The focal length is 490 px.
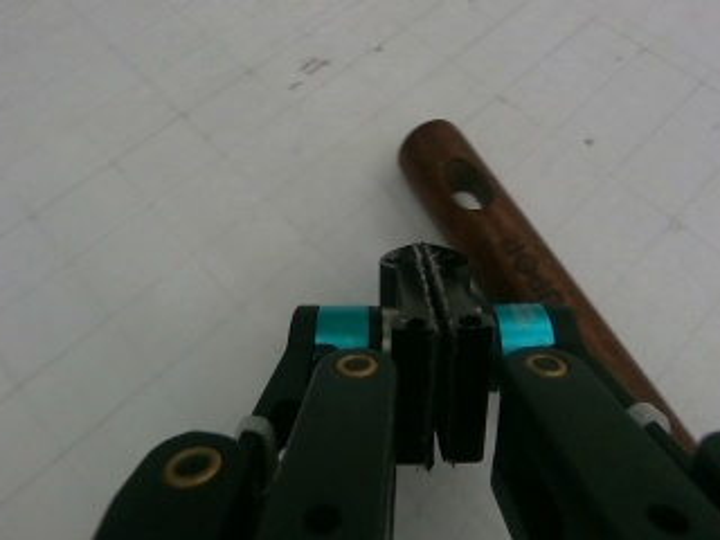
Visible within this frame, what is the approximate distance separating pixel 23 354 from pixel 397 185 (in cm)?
9.9

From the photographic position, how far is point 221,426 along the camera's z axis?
10.6 centimetres

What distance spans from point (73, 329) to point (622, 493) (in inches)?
4.59

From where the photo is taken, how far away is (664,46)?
151 millimetres

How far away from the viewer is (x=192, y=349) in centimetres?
11.4

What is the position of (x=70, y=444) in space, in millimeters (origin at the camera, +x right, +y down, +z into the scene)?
(-62, 38, 106)

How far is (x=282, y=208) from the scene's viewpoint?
0.423 ft

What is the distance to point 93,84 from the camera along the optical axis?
0.149 meters

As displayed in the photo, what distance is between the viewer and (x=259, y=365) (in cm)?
11.2

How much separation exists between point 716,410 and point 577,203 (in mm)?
57

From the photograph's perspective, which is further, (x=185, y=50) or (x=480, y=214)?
(x=185, y=50)

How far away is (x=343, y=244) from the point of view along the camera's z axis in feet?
0.407

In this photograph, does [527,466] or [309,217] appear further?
[309,217]

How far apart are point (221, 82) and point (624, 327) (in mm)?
130

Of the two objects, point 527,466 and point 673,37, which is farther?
point 673,37

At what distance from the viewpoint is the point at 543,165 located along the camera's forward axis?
5.22 inches

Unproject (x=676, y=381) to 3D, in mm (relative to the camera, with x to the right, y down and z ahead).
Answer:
(71, 25, 108)
